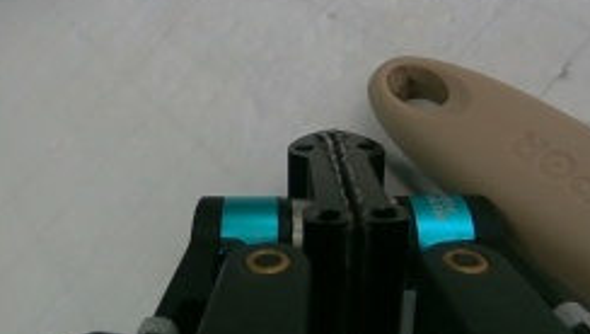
Question: How far are point <105, 78> and point <523, 35> from each other (inches)?
Answer: 4.6 inches

Question: Checking: how far is point <482, 151> from my camera right now (inches)?
Answer: 3.2 inches

Question: From this vantage point, how far off is point <523, 35> (inches)?
Answer: 4.5 inches

Question: So how far away from us is point <6, 209> in this picture (inches)?
Answer: 6.0 inches

